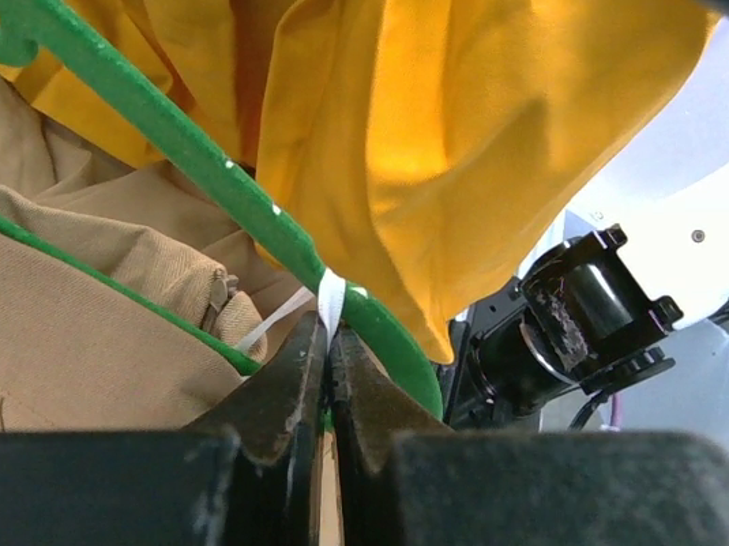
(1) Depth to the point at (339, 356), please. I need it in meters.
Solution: Depth: 0.11 meters.
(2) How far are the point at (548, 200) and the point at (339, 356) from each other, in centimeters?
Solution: Somewhere around 14 centimeters.
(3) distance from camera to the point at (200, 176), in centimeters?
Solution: Approximately 12 centimeters.
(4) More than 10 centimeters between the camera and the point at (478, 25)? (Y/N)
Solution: Y.
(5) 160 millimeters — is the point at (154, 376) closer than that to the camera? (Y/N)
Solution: N.
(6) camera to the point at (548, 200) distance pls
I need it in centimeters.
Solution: Somewhere near 23 centimeters.
